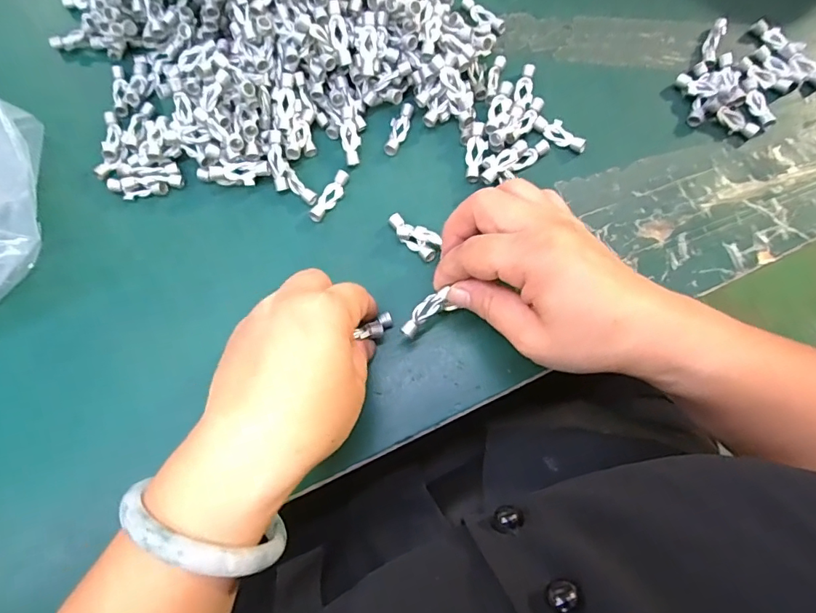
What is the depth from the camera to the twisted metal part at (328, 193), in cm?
31.6
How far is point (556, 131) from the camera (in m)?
0.321
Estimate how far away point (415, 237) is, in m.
0.301
